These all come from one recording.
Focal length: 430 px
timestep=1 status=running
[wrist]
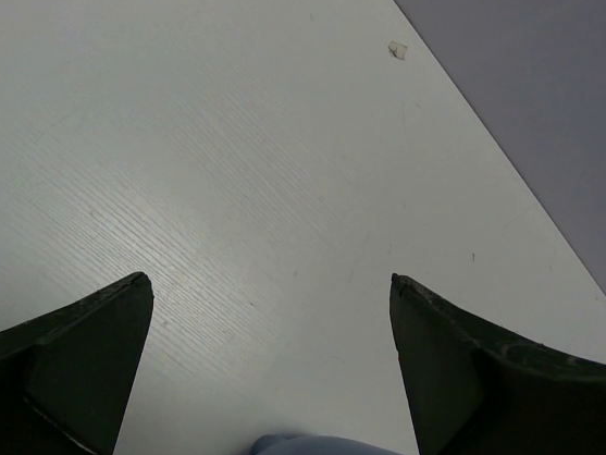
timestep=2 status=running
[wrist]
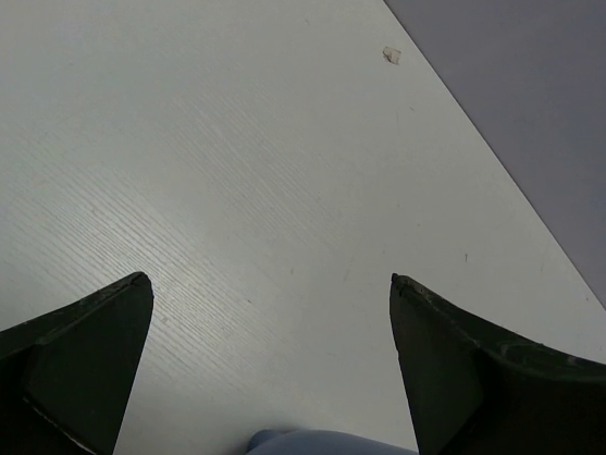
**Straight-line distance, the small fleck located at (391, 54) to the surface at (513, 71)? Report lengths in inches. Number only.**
5.7

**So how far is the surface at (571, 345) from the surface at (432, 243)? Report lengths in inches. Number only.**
12.5

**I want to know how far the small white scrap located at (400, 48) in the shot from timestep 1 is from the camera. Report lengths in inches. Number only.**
20.3

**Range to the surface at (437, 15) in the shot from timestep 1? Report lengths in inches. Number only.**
20.2

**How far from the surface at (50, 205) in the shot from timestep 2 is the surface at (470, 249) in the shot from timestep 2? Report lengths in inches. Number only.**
18.4

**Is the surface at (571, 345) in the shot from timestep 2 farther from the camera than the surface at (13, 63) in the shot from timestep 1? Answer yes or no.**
yes

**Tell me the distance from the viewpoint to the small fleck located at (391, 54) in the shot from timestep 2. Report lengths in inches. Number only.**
20.6

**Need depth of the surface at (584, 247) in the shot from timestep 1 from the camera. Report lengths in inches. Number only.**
25.3

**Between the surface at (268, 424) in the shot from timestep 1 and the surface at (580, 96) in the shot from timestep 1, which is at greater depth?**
surface at (580, 96) in the shot from timestep 1

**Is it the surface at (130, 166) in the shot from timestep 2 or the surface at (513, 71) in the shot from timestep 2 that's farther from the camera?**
surface at (513, 71) in the shot from timestep 2

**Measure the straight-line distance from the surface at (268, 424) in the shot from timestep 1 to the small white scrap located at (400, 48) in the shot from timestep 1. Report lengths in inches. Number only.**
17.1

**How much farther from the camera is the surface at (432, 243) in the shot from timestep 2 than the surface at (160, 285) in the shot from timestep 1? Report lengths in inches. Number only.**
7.4

